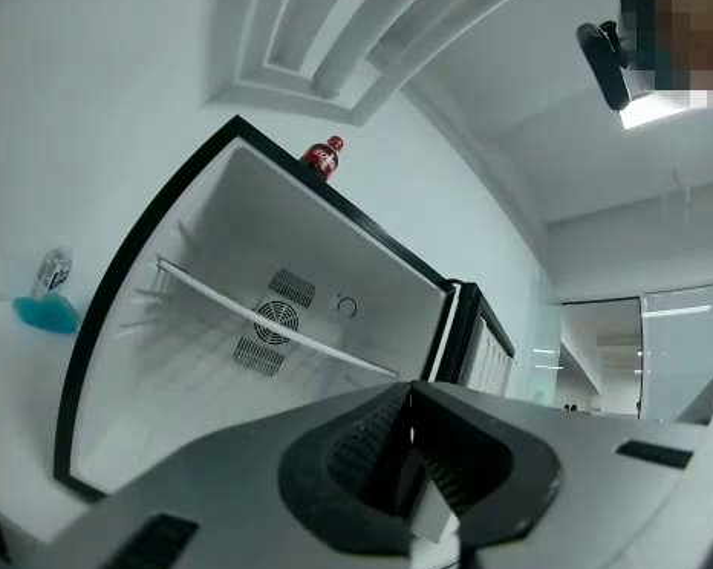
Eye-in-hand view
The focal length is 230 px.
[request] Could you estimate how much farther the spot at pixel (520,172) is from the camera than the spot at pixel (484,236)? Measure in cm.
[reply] approximately 50.8 cm
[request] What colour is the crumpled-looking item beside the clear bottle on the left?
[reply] It is teal.
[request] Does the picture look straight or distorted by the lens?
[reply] Distorted, with a wide-angle fisheye look.
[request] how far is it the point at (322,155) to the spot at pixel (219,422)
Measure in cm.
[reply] approximately 48.6 cm
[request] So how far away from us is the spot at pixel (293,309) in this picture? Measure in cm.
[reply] approximately 44.1 cm
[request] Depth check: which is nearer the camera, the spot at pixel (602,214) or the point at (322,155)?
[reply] the point at (322,155)
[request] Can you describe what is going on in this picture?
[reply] A gripper with dark fingertips is pointed toward an open, empty mini fridge in a white room. A bottle with a red cap and label stands on top of the fridge, while a clear bottle and a teal item sit off to its left. Glass panels and an opening to another area can be seen on the right.
